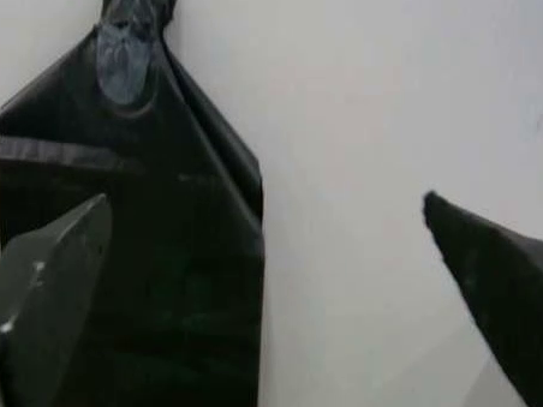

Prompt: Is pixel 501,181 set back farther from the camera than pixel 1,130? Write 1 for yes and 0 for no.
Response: 1

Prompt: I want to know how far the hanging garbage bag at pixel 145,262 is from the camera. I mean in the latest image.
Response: About 432 mm.

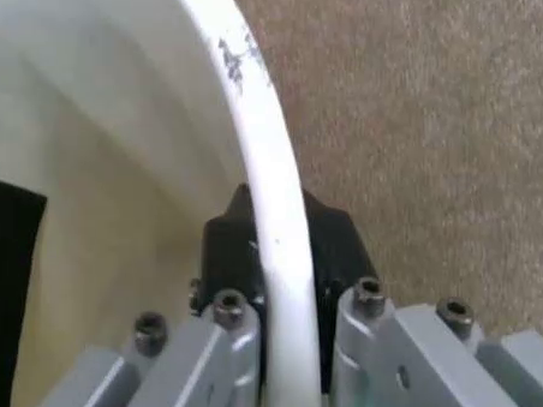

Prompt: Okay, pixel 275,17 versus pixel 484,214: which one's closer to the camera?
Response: Pixel 484,214.

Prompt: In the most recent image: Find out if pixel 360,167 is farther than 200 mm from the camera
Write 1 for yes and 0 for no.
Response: 1

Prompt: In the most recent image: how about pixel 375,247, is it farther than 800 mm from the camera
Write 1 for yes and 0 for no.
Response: 0

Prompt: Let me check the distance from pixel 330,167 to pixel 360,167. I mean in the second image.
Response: About 26 mm.

